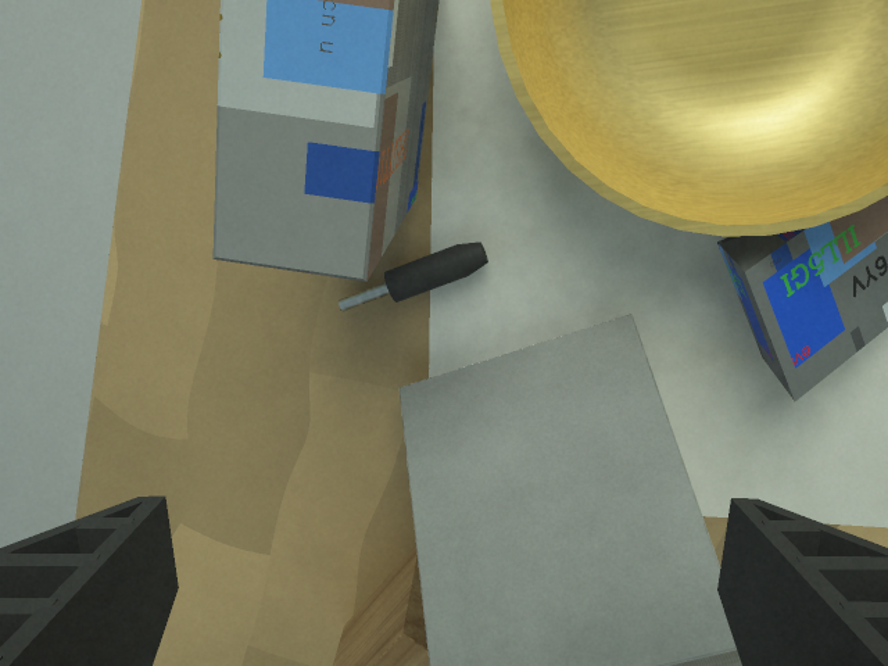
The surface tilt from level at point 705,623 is 57 deg.
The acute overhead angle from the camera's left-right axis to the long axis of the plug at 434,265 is 22 deg.
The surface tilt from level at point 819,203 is 76 deg.
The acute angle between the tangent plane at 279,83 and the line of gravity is 90 deg.
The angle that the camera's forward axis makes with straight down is 21 deg.
